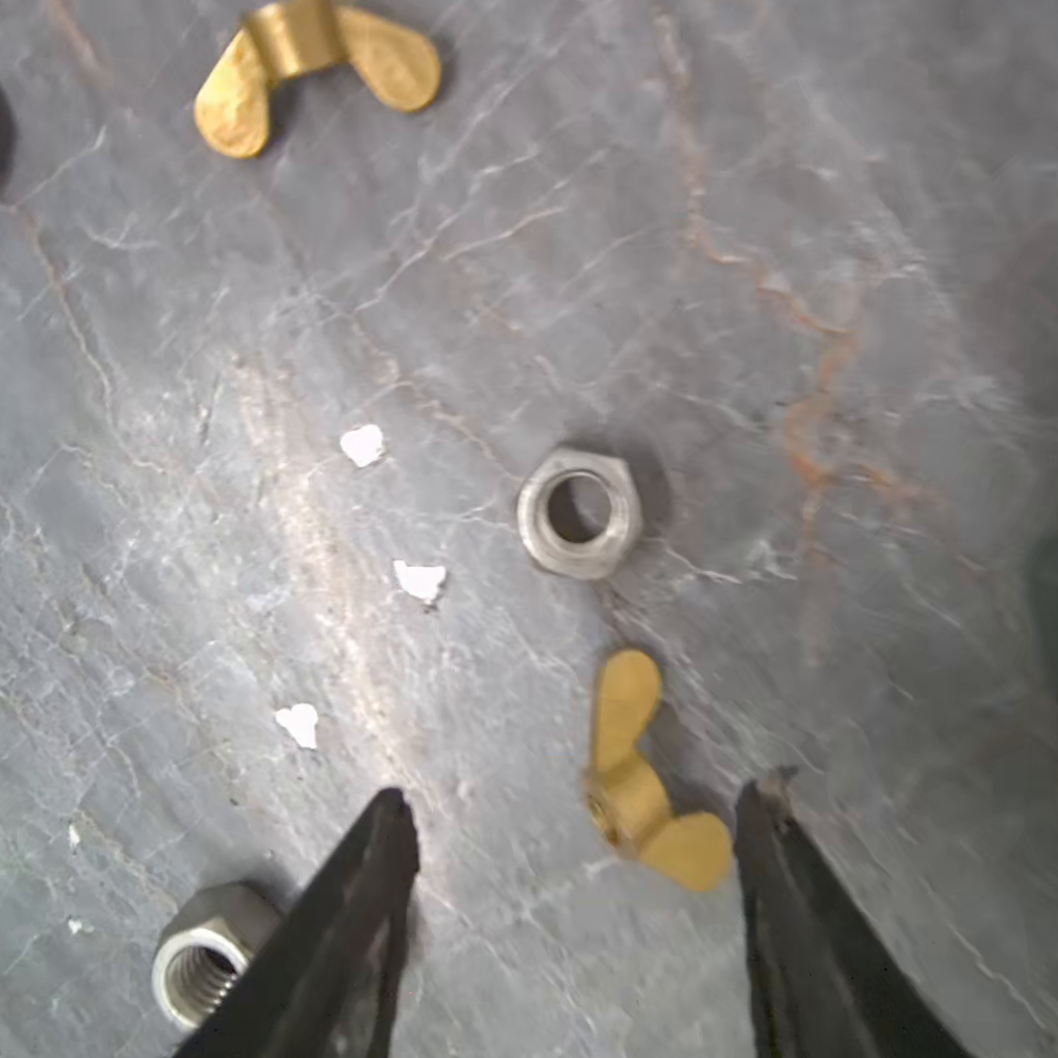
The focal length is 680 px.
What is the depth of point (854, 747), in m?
0.14
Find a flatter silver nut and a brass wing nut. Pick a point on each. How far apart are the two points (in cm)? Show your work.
Flatter silver nut: at (586, 560), depth: about 13.4 cm
Brass wing nut: at (306, 34), depth: about 12.8 cm
Offset across the image: about 10.8 cm
Depth offset = 13.4 - 12.8 = 0.6 cm
Distance = sqrt(offset across the image^2 + depth offset^2) = sqrt(10.8^2 + 0.6^2) = 10.8 cm
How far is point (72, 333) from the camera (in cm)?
14.8
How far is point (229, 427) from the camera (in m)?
0.15
